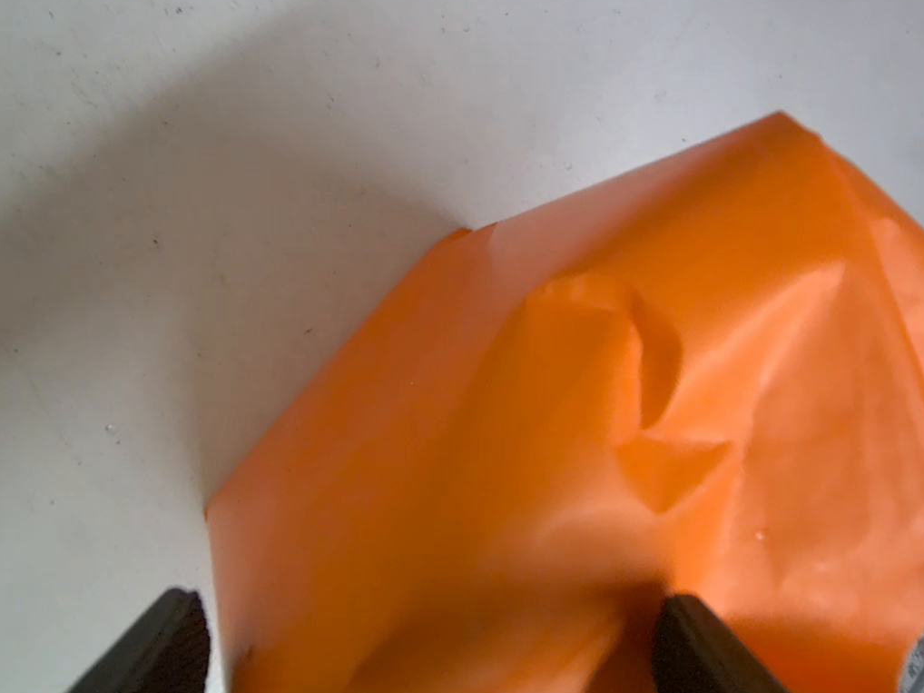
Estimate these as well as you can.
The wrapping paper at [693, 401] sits 5.3cm from the gripper's fingertips.
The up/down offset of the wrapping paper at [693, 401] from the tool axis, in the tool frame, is 3.0cm up.
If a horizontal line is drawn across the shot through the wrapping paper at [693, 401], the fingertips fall below it.
